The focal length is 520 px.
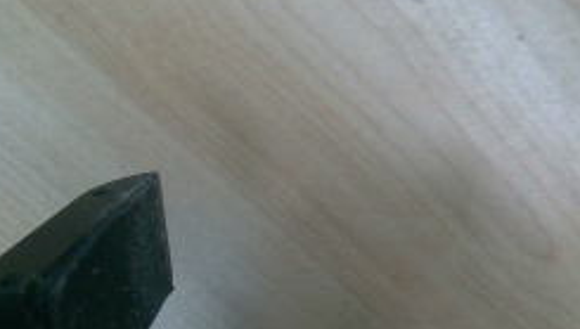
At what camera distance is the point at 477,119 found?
0.125 meters

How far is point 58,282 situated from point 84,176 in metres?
0.073

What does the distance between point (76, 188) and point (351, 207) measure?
0.067 metres

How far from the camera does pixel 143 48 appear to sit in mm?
128

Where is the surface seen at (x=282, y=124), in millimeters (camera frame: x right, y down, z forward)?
(-1, -10, 129)

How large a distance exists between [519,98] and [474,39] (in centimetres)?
1.9

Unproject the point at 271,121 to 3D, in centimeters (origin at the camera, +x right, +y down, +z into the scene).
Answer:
(-0.4, -1.0, 12.9)

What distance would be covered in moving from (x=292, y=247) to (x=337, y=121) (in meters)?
0.034

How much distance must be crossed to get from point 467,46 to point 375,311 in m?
0.072

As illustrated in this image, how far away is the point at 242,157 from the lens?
13.0cm

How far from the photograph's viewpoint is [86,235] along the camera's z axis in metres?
0.074

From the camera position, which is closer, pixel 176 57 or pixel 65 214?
pixel 65 214

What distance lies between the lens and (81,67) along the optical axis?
130 mm

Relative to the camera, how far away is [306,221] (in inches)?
5.19

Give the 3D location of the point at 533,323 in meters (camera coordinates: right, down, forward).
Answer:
(0.067, 0.044, 0.132)

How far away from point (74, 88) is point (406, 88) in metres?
0.079

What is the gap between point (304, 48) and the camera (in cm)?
12.6

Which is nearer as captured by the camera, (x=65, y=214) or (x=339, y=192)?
(x=65, y=214)

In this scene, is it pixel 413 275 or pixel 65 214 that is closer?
pixel 65 214

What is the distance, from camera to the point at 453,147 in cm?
12.7

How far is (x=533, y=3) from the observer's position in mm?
121
